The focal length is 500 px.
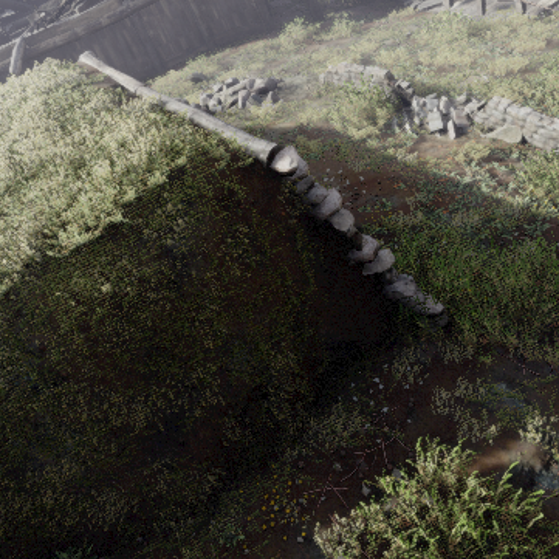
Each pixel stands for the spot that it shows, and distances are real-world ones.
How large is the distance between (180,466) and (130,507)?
62 centimetres

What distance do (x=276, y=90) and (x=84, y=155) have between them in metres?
9.68

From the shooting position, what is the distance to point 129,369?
5.16 meters

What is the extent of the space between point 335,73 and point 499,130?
5.32m

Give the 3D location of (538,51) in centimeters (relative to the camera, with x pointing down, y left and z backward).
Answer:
(-610, -685, -1314)

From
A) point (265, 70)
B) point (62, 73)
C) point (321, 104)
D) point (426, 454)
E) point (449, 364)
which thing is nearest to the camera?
point (426, 454)

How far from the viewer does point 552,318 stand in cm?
598

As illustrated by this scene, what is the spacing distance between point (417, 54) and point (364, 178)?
738 cm

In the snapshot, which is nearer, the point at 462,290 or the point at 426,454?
the point at 426,454

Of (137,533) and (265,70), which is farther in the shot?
(265,70)

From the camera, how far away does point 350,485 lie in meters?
5.37

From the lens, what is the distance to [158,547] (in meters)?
5.15

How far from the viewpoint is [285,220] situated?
18.1 feet

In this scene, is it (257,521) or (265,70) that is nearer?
(257,521)

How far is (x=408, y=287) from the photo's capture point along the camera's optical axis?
6290 millimetres

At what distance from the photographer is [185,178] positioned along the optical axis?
528 centimetres

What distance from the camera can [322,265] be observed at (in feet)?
19.1

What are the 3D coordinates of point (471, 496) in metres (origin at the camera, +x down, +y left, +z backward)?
(1.96, -1.75, -4.85)

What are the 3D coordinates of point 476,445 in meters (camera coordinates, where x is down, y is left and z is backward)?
(1.70, -2.04, -5.48)

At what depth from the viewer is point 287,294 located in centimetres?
564

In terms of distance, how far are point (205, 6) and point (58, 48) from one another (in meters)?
6.41

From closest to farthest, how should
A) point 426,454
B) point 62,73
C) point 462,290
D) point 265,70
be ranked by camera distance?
point 426,454
point 462,290
point 62,73
point 265,70

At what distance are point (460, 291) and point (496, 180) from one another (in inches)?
141
